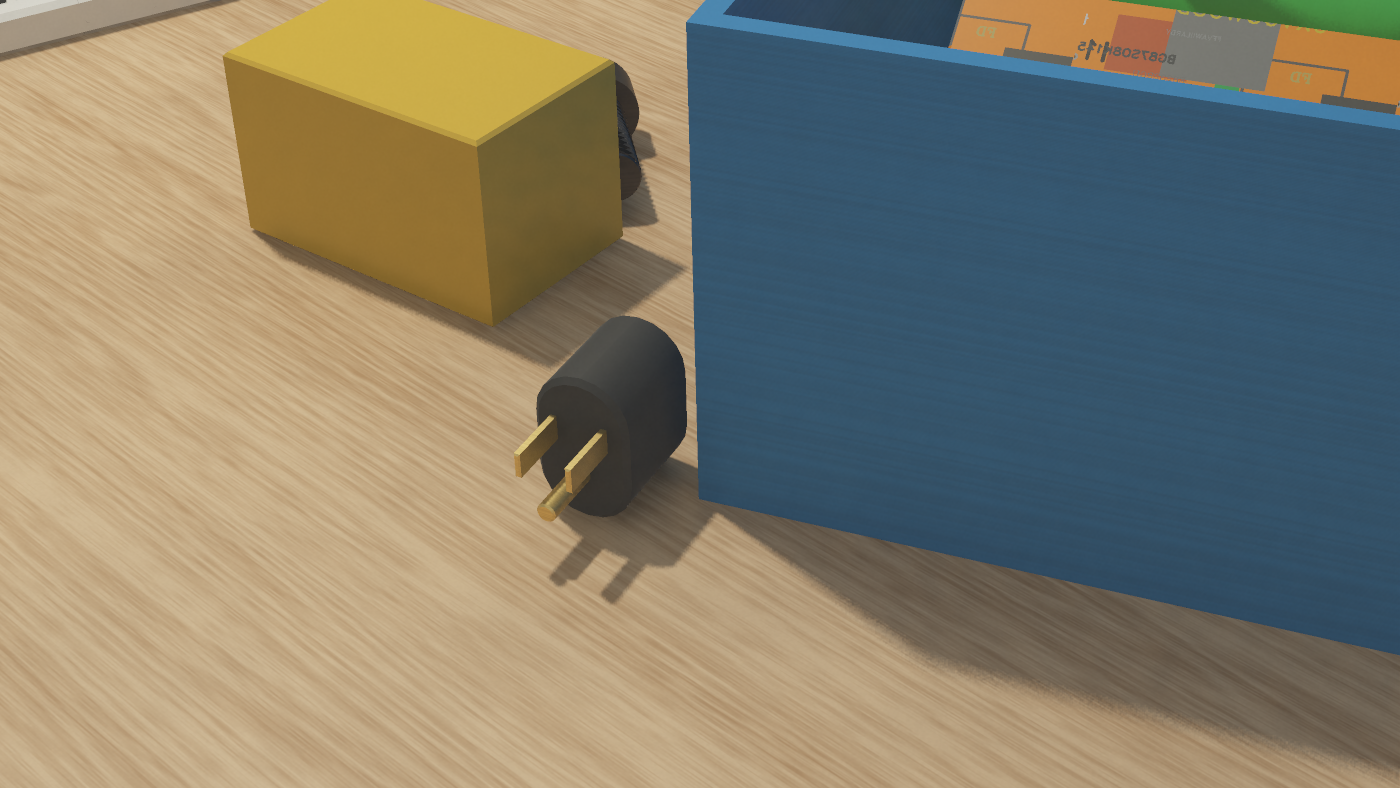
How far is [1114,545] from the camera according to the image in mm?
463

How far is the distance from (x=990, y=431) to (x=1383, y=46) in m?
0.124

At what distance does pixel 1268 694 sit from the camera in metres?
0.443

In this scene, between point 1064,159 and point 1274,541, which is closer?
point 1064,159

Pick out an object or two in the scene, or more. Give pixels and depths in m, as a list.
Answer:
- charger (608, 419): 0.475 m

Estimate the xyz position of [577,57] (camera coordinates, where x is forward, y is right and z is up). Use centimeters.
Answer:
(56.4, -3.2, 8.7)

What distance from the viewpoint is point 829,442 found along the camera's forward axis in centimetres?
47.6

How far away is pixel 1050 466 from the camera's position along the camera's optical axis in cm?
45.8

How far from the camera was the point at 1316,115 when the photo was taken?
394 millimetres

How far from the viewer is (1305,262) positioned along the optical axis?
41.0 centimetres

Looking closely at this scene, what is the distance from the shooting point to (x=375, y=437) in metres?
0.522

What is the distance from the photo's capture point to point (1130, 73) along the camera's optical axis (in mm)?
488

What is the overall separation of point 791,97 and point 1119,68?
0.097 meters

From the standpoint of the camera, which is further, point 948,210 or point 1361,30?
point 1361,30

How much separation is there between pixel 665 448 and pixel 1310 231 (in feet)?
0.517

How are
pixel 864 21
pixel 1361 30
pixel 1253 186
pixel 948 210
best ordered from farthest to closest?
pixel 1361 30, pixel 864 21, pixel 948 210, pixel 1253 186

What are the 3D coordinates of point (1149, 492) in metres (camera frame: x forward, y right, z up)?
(0.452, 0.094, -0.021)

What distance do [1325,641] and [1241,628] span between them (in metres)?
0.017
